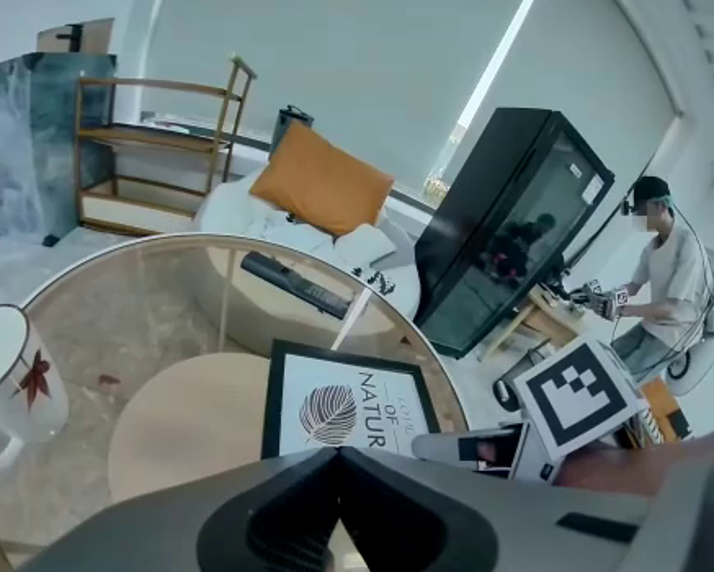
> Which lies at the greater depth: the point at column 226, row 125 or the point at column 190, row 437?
The point at column 226, row 125.
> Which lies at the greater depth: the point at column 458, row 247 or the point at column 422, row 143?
The point at column 422, row 143.
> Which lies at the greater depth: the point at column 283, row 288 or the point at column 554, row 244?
The point at column 554, row 244.
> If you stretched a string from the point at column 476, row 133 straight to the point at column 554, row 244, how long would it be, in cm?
86.9 centimetres.
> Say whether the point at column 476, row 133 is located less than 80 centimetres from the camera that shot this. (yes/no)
No.
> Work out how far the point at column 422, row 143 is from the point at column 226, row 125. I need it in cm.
110.8 centimetres.
